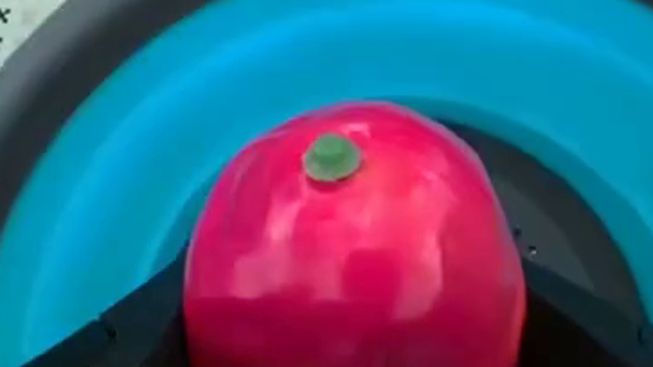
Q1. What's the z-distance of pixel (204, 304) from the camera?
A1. 2.9 inches

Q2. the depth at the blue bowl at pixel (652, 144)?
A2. 5.4 inches

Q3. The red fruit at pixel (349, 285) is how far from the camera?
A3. 2.8 inches

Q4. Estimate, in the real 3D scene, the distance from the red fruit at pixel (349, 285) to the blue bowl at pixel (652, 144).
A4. 3.9 inches

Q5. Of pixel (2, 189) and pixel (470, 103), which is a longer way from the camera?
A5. Pixel (470, 103)

